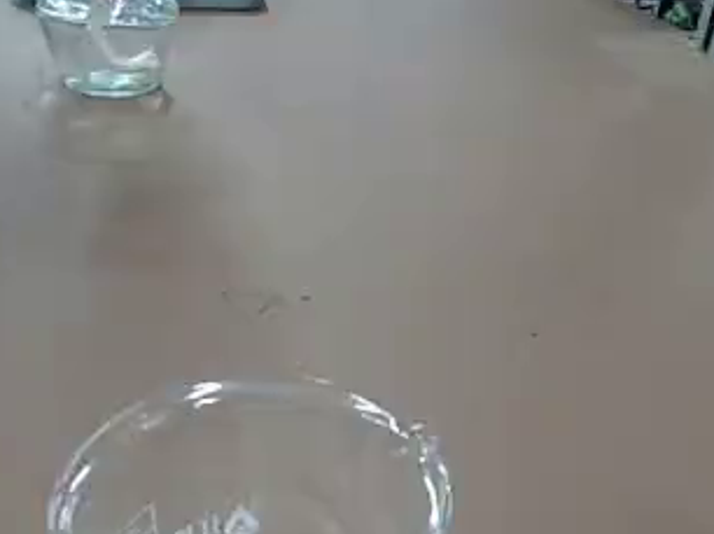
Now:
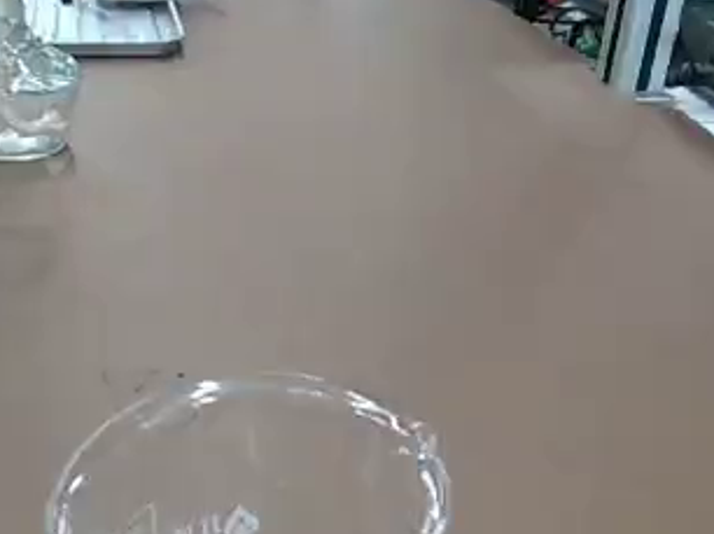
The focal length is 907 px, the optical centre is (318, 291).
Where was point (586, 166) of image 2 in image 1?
[695, 129]
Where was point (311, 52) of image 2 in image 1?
[396, 14]
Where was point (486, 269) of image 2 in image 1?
[607, 219]
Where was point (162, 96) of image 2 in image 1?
[250, 47]
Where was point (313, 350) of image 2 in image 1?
[439, 287]
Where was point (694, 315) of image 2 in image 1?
out of view
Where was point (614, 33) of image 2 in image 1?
out of view
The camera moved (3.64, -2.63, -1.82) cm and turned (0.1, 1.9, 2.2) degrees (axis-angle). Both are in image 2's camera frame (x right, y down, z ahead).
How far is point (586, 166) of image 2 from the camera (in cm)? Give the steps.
Match in image 1: (695, 129)
Lens distortion: small
With the camera's turn undone = (695, 129) rotated by (-0.1, -1.9, -2.2) degrees = (654, 119)
Disparity in x = 654 - 586 = 68 px
Pixels from centre = 654 - 318 = 336 px
Depth = (focal length * move right - pixels from centre * move ahead) / disparity = (907 * 3.64 - 336 * (-1.82)) / 68 = (3301.48 - (-611.52)) / 68 = 3913 / 68 = 57.5 cm
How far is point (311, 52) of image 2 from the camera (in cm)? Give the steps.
Match in image 1: (396, 14)
Lens distortion: small
With the camera's turn undone = (396, 14) rotated by (-0.1, -1.9, -2.2) degrees = (355, 14)
Disparity in x = 355 - 311 = 44 px
Pixels from centre = 355 - 318 = 37 px
Depth = (focal length * move right - pixels from centre * move ahead) / disparity = (907 * 3.64 - 37 * (-1.82)) / 44 = (3301.48 - (-67.34)) / 44 = 3368.82 / 44 = 76.6 cm
